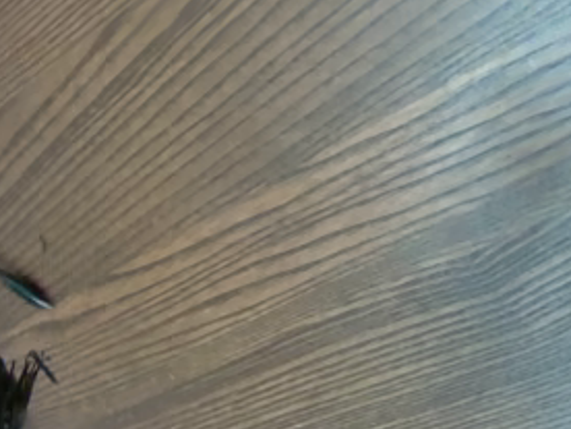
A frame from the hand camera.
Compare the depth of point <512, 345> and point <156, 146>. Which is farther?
point <156, 146>
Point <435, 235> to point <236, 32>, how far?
140 millimetres
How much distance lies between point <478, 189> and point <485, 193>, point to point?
3 millimetres
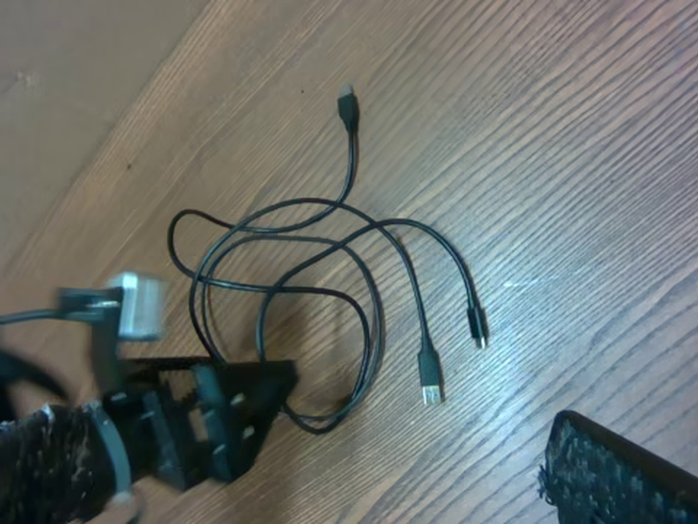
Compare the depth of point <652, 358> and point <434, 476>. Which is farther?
point <434, 476>
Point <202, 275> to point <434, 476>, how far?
292 millimetres
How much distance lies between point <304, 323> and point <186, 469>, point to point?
179 millimetres
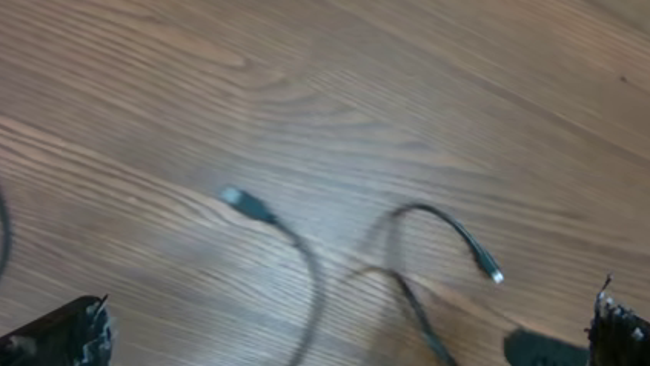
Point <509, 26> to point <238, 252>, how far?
364 millimetres
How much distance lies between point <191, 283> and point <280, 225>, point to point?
82 millimetres
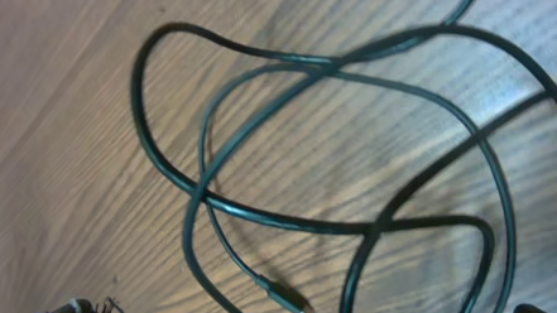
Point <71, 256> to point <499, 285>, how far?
359 millimetres
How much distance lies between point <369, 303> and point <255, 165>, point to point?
110 millimetres
